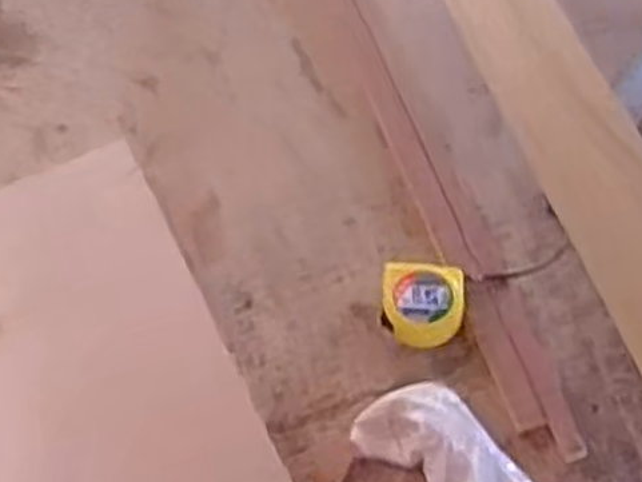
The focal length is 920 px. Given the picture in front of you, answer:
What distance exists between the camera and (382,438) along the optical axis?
72.8 centimetres

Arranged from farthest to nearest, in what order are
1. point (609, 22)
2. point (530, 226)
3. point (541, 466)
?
point (609, 22)
point (530, 226)
point (541, 466)

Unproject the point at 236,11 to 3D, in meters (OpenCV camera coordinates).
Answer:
(-0.088, -0.240, 0.949)

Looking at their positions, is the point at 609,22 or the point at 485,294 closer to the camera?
the point at 485,294

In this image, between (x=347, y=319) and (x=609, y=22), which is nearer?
(x=347, y=319)

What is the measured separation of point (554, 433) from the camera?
0.725 m

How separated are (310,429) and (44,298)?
238 millimetres

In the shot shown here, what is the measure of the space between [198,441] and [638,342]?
1.094ft

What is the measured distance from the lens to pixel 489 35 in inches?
31.40

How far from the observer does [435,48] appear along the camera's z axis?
2.896ft

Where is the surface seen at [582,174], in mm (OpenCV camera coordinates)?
(199, -51, 705)

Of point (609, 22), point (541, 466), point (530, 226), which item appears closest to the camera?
point (541, 466)

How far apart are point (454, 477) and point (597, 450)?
12.2 centimetres

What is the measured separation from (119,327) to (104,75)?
29.2cm

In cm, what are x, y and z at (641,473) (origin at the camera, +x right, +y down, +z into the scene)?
(24.1, 17.4, 71.5)

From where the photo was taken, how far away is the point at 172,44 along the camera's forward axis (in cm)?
93.1

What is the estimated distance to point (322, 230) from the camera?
826 mm

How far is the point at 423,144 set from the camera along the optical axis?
85.1cm

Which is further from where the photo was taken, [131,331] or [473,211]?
[473,211]

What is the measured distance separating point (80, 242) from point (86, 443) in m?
0.163

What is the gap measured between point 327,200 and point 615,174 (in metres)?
0.260

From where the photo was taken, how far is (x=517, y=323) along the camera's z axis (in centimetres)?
76.8

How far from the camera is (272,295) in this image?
31.38 inches
